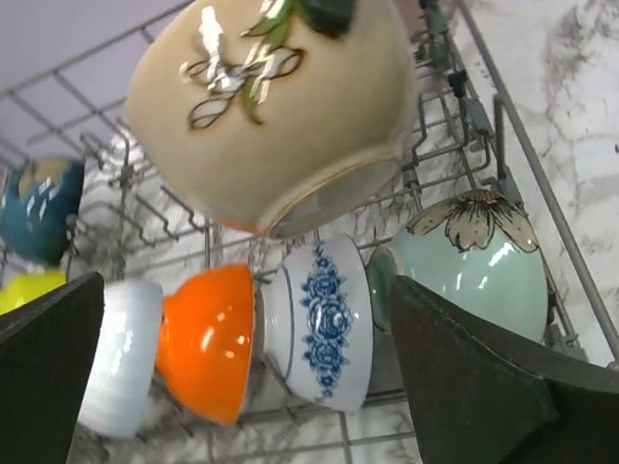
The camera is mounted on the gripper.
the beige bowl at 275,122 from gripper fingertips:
0.052 metres.
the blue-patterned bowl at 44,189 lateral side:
Left.
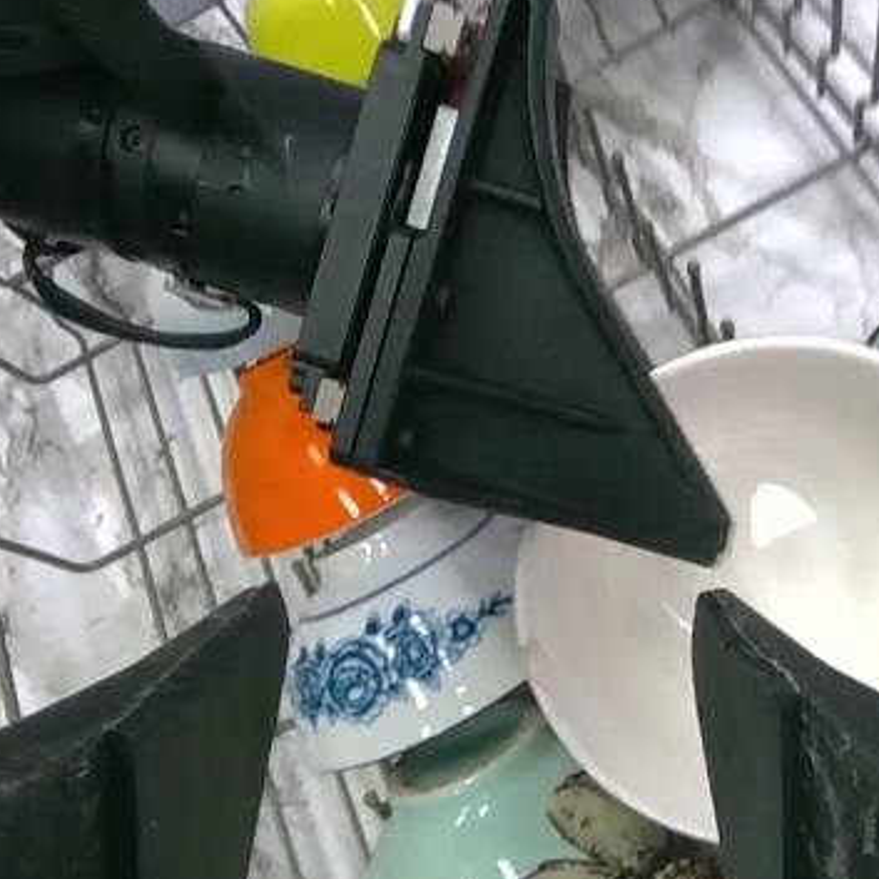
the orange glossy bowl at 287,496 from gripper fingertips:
0.196 metres.
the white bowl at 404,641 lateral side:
Left.
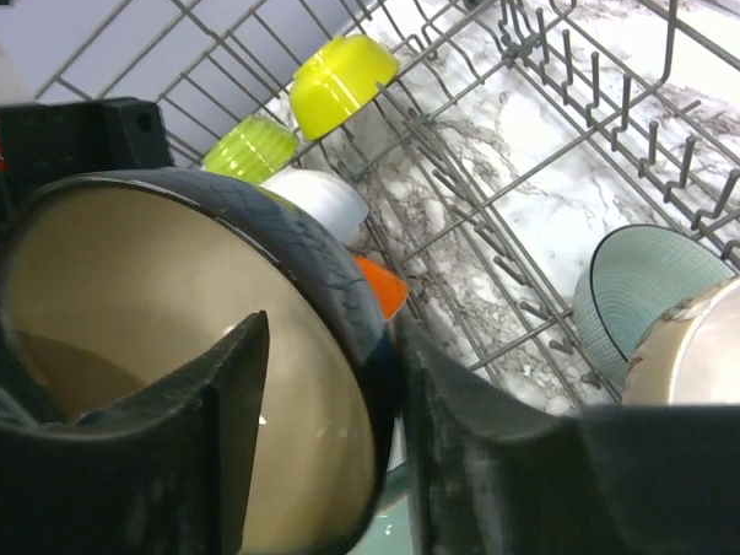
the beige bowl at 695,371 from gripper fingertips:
0.184 metres.
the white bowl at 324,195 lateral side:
Left.
